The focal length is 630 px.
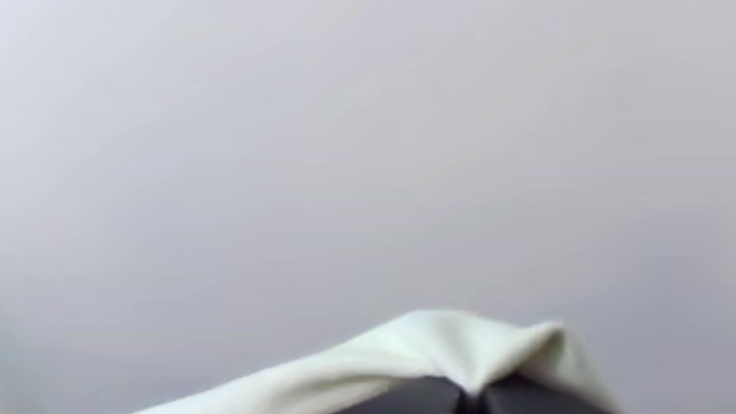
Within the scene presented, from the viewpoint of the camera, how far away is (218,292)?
1.656 ft

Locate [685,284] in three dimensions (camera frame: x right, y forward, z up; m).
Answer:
(0.206, 0.372, -0.051)

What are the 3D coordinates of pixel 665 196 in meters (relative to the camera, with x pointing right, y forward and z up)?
(0.182, 0.357, 0.007)

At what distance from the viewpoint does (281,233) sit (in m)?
0.462

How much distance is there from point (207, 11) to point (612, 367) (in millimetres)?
378

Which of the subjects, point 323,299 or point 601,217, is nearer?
point 601,217

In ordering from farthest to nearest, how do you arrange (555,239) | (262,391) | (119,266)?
(119,266), (555,239), (262,391)

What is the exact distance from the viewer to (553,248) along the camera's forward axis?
395 mm

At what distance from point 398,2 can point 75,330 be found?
0.457 metres

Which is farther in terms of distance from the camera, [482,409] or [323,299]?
[323,299]

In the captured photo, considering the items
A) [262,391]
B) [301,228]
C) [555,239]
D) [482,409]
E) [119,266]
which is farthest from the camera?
[119,266]

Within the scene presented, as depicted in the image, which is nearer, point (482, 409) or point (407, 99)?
point (482, 409)

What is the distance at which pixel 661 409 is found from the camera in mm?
409

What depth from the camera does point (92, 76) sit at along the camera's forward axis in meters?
0.466

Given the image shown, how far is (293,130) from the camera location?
1.403 feet

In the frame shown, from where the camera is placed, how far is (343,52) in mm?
395

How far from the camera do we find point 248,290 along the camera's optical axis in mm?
493

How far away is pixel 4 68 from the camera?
499 millimetres

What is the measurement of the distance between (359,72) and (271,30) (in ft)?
0.223

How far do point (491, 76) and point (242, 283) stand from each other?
0.835 feet

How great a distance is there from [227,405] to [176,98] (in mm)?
342

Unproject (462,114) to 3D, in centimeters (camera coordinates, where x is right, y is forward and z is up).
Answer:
(5.8, 38.4, 5.7)

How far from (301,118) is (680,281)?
27.5 centimetres
